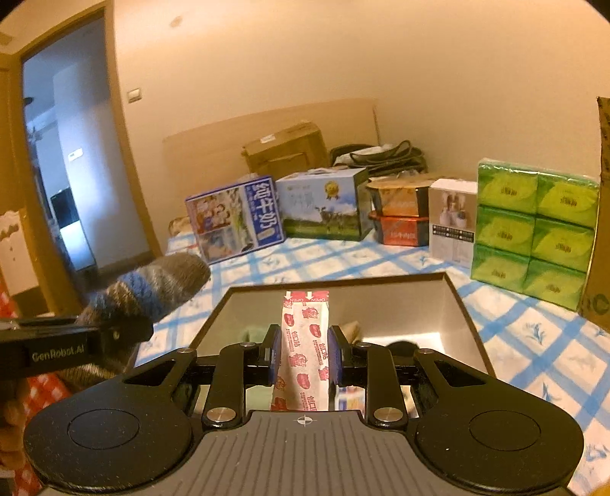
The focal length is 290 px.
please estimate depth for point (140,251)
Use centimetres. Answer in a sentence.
The camera is separated from point (140,251) by 257 centimetres.
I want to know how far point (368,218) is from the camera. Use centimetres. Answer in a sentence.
From the lens, point (368,218) is about 87 centimetres away.
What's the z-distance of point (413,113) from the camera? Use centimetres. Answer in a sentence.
By my estimate, point (413,113) is 134 centimetres from the camera.
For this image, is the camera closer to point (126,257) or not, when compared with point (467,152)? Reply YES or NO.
NO
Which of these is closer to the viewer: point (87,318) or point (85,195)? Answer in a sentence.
Out of point (87,318) and point (85,195), closest to the camera is point (87,318).
